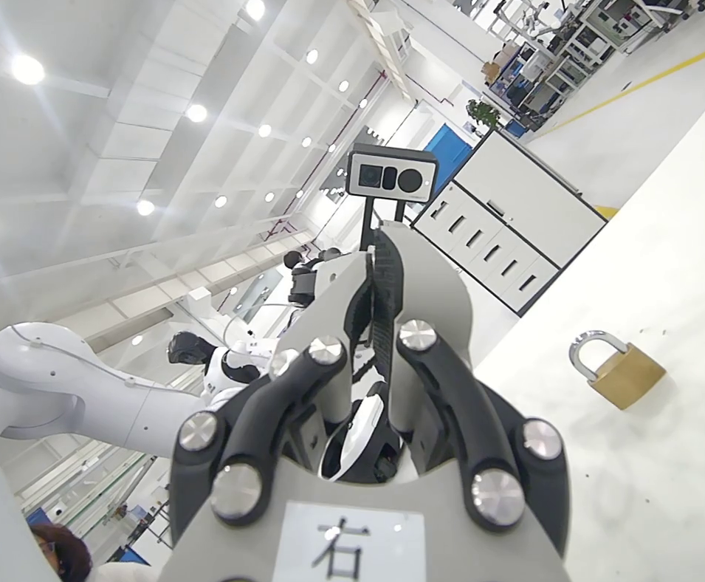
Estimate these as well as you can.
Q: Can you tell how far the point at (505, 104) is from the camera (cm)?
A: I'd say 536.4 centimeters.
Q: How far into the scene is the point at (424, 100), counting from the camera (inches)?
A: 236.6 inches or so.
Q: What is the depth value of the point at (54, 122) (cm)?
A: I'd estimate 275.1 centimeters.
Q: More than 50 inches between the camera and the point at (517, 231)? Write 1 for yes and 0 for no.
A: 1
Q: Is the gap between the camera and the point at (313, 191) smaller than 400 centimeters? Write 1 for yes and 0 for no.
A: 0
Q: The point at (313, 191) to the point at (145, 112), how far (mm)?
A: That's roughly 3456 millimeters.
